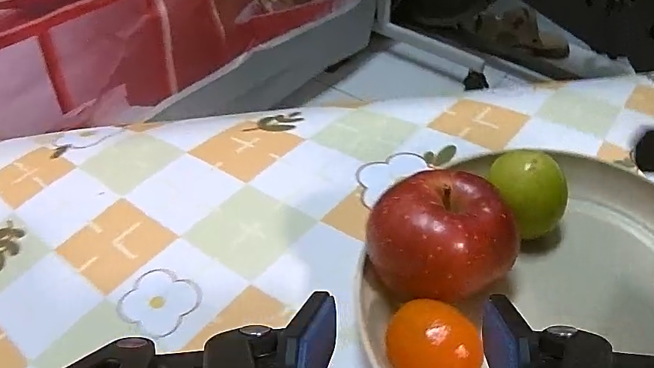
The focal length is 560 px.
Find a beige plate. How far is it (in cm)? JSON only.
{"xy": [632, 267], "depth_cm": 28.2}
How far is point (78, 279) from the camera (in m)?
0.262
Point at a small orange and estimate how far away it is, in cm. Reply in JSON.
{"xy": [436, 352], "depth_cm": 21.3}
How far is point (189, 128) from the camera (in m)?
0.375
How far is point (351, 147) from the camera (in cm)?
35.9
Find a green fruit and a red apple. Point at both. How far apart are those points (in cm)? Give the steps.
Green fruit: at (528, 179), depth ≈ 27.4 cm
Red apple: at (440, 230), depth ≈ 22.9 cm
Gap in the image plane ≈ 5.1 cm
Depth gap = 27.4 - 22.9 = 4.5 cm
Total distance = √(gap in the image plane² + depth gap²) = √(5.1² + 4.5²) = 6.8 cm
